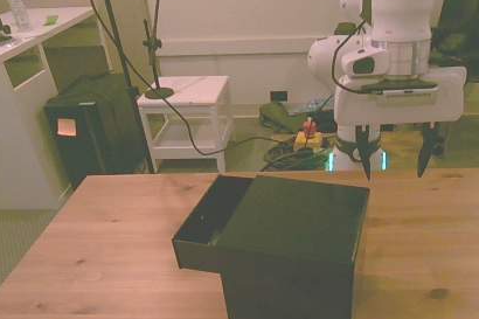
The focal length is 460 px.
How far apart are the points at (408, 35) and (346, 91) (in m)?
0.114
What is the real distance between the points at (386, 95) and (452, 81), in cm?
9.8
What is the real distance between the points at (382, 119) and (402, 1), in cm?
16.9
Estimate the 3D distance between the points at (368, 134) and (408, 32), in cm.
16.3
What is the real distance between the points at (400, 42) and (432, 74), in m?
0.080
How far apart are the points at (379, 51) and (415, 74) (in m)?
0.060
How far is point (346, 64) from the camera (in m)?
0.659
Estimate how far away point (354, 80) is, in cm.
66.7
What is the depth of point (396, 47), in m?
0.630
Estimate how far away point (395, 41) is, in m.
0.628
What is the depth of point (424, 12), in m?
0.615
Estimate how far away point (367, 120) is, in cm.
70.2
